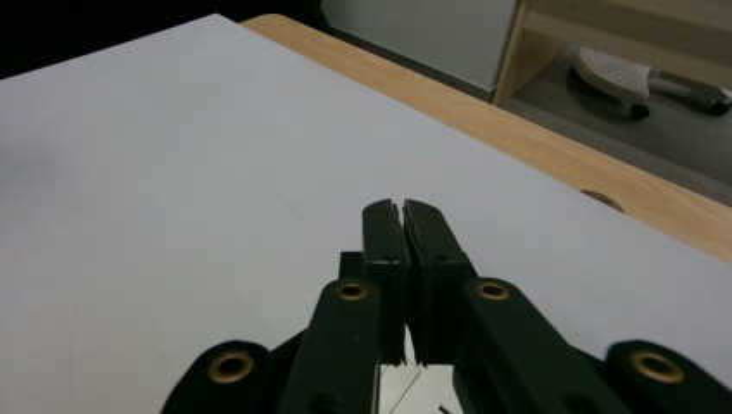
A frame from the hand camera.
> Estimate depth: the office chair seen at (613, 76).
~1.495 meters
